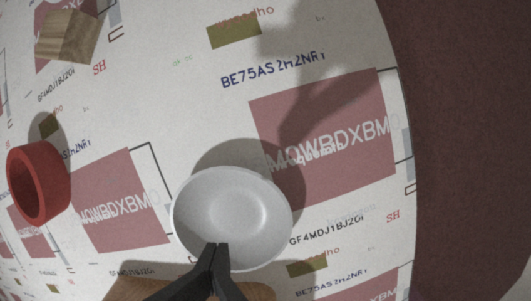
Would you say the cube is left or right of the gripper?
That's left.

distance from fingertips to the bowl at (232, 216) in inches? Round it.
3 inches.

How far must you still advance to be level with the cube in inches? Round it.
That'd be 1 inch.

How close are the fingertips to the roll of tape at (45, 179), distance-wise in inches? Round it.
About 8 inches.

